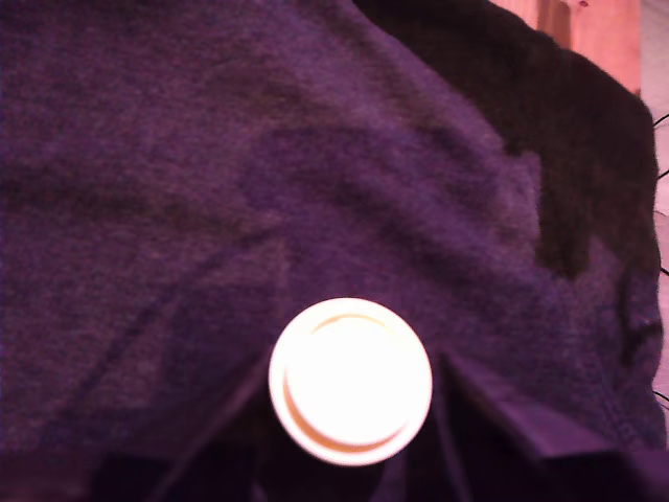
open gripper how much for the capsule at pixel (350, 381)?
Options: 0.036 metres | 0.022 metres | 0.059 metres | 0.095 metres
0.036 metres
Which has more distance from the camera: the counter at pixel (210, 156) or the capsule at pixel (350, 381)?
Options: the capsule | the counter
the counter
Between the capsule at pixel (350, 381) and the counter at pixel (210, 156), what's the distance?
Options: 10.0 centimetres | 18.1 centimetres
10.0 centimetres
